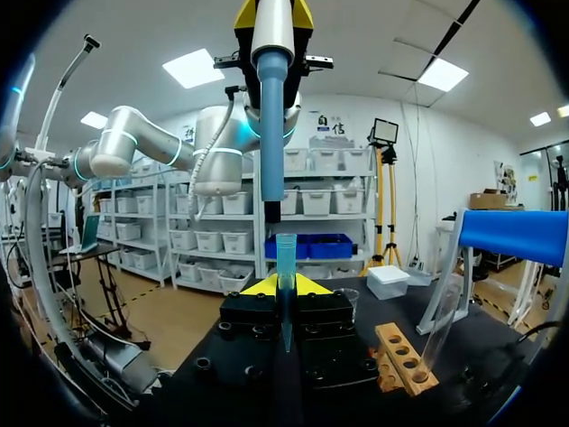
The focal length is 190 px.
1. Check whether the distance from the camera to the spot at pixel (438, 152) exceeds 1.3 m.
yes
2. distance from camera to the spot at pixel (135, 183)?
That's 2.18 m.
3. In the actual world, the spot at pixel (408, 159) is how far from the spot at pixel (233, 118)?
2.66 m or so.
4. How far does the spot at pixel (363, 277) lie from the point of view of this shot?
It's roughly 0.67 m from the lens.
